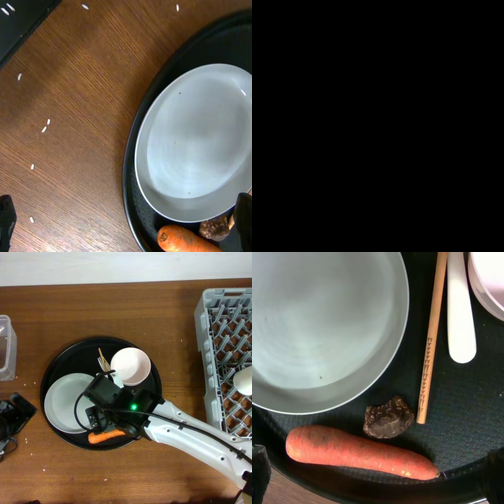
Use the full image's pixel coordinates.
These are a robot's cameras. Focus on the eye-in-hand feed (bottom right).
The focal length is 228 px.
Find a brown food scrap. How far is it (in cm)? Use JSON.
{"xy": [388, 418], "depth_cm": 18.2}
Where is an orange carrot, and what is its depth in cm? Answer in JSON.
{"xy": [360, 451], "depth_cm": 18.4}
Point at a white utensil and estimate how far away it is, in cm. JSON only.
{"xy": [460, 315], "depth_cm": 18.8}
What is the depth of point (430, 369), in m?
0.191
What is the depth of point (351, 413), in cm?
20.8
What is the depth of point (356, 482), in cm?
20.7
